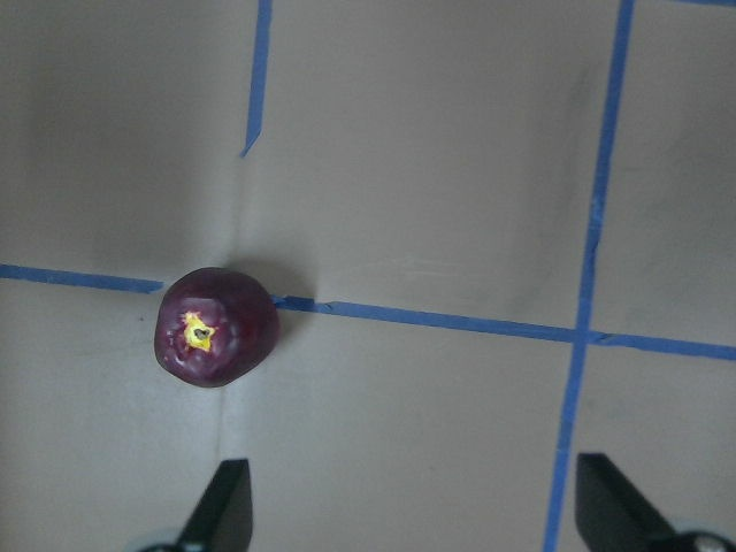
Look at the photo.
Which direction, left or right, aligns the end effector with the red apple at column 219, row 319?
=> Left, judging by the image.
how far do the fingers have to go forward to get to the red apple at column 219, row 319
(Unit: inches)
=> Roughly 6.3 in.
